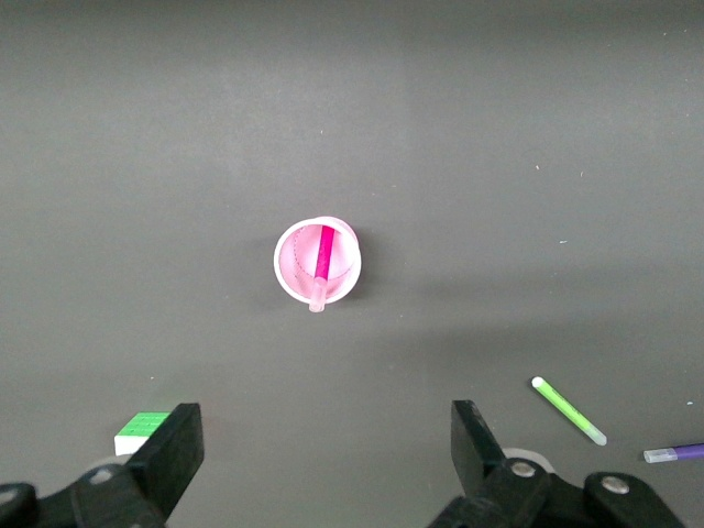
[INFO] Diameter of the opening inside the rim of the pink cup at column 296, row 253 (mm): 81
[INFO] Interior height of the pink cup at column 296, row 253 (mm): 95
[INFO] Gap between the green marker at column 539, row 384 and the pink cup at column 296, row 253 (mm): 277
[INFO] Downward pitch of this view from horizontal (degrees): 80
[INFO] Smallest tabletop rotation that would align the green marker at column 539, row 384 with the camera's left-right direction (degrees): 42
